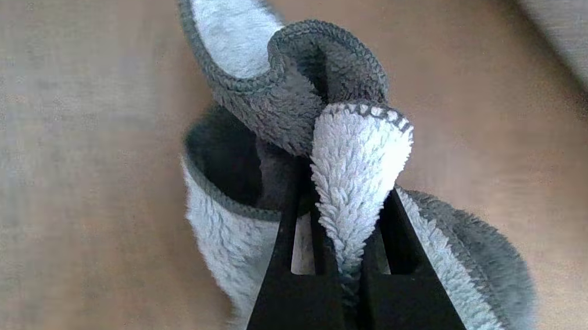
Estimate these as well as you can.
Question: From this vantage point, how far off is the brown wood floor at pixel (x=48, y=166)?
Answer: Maybe 15 centimetres.

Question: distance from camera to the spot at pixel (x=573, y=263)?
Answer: Looks like 25 centimetres.

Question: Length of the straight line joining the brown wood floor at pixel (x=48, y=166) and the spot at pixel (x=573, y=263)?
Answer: About 32 centimetres.

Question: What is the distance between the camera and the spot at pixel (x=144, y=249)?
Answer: Roughly 16 centimetres.

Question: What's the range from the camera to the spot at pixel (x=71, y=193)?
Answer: It's roughly 15 centimetres from the lens.

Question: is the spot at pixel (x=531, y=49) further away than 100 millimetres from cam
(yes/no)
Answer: yes

